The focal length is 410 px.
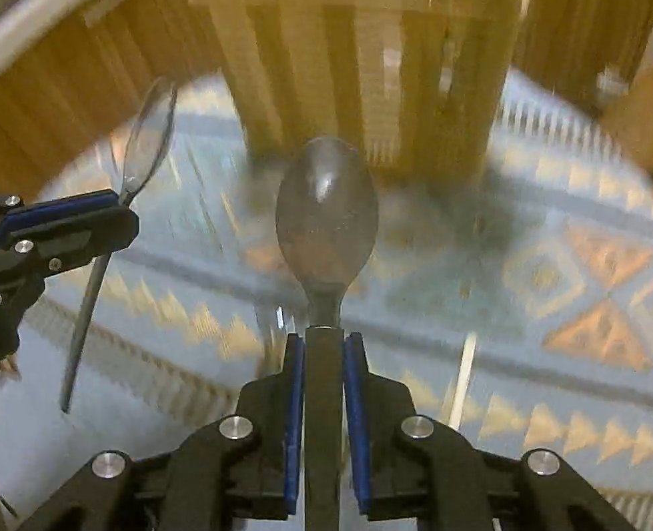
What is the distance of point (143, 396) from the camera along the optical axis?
0.24 meters

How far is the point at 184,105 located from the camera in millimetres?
362

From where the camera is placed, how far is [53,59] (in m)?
0.52

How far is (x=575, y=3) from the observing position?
0.81 m

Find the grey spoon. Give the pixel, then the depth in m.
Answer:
[327, 216], 0.128 m

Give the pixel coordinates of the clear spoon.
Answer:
(146, 137)

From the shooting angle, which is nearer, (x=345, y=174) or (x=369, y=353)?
(x=345, y=174)

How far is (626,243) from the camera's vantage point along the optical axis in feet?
0.81

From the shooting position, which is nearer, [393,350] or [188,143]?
[393,350]

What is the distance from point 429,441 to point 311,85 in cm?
21.8

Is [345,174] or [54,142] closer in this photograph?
[345,174]

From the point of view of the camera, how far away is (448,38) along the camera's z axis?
0.18 m

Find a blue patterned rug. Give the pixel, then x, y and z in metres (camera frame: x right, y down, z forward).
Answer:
(593, 283), at (0.183, 0.014, 0.239)

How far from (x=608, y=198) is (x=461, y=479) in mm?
294

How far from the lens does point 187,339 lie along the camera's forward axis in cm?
25.8

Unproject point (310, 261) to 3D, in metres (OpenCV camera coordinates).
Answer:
(-0.005, -0.001, 0.128)

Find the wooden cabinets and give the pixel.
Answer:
[59,97]

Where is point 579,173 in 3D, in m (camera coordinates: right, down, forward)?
(0.202, -0.072, 0.277)

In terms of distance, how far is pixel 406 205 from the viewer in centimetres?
28.3

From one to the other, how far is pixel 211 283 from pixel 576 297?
248mm

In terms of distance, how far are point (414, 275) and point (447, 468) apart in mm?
197
